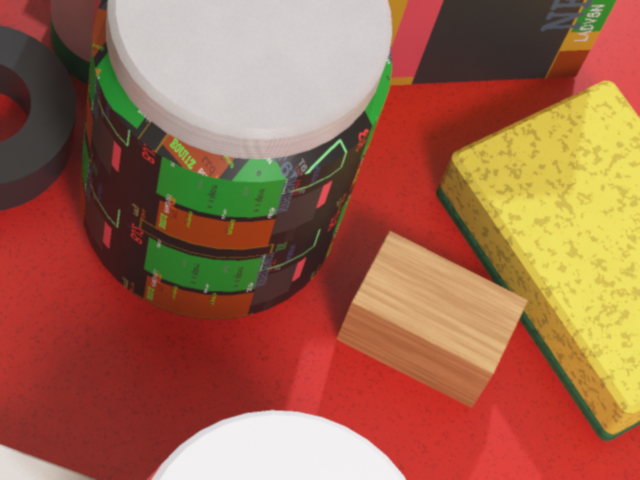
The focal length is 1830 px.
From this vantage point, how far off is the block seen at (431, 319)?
about 23 inches
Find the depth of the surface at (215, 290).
about 22 inches
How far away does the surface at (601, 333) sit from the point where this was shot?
about 23 inches
